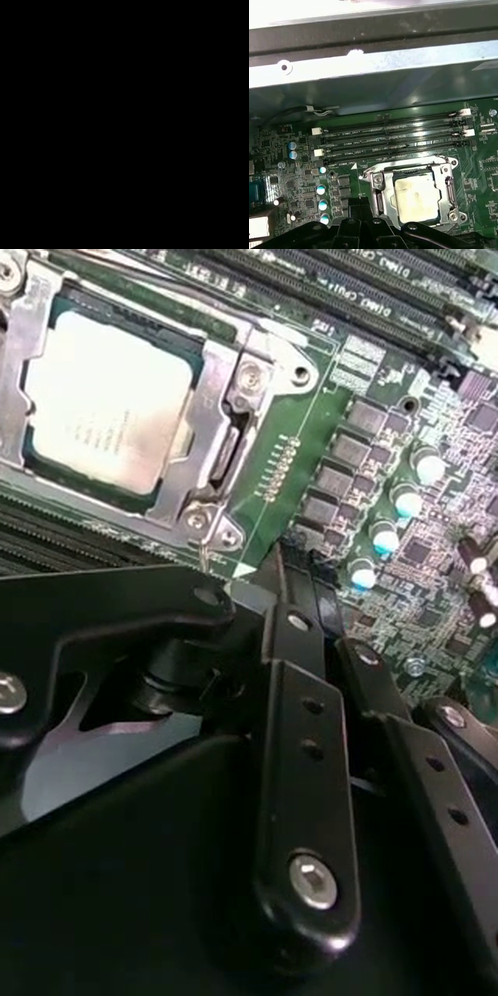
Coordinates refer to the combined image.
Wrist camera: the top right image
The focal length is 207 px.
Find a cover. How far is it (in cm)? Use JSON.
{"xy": [384, 193], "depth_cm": 20.2}
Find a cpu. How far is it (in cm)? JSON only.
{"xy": [415, 199], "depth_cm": 20.0}
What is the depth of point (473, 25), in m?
0.066
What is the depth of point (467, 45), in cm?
6.7
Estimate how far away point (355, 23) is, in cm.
6.5
